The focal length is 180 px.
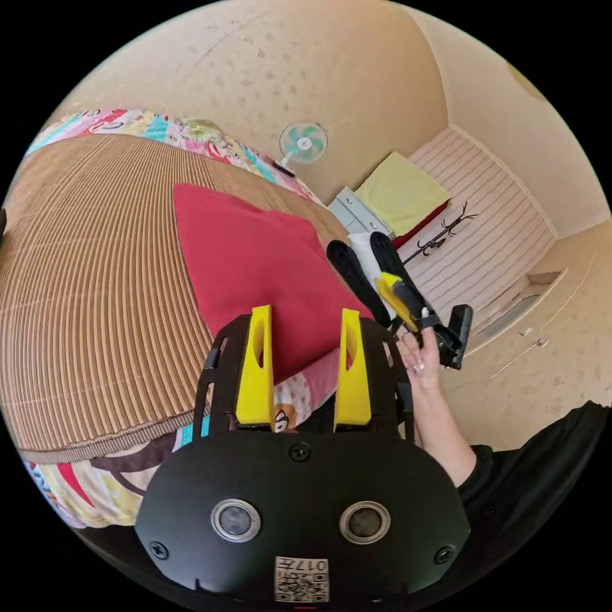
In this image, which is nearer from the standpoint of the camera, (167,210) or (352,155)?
(167,210)

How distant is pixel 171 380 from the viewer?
0.133 meters

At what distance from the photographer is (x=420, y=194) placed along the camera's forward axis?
1533mm

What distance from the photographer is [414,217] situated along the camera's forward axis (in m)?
1.640

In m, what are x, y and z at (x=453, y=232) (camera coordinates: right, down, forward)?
(1.742, -0.954, 1.606)

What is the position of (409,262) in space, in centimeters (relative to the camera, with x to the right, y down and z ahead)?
(129.0, -62.4, 203.2)

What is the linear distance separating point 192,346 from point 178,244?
6.48 inches

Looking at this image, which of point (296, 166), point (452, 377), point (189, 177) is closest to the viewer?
point (189, 177)

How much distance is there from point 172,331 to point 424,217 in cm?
227.6

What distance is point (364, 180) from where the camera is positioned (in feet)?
6.295

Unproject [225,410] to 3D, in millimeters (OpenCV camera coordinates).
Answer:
(-34, 40, 62)

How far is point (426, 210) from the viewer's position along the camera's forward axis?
5.073 feet

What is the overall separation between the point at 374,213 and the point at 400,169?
733 mm

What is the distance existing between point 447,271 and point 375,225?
108.5 centimetres

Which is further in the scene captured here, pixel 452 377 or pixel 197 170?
pixel 452 377

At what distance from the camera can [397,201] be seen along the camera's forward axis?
66.63 inches

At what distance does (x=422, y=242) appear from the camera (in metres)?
1.834

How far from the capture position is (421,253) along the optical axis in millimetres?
1928

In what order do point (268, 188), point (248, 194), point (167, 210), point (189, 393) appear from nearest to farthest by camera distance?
1. point (189, 393)
2. point (167, 210)
3. point (248, 194)
4. point (268, 188)

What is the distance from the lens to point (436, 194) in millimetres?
1435

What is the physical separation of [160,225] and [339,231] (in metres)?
0.894

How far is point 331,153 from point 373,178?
69.3 cm

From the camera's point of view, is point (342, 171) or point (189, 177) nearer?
point (189, 177)
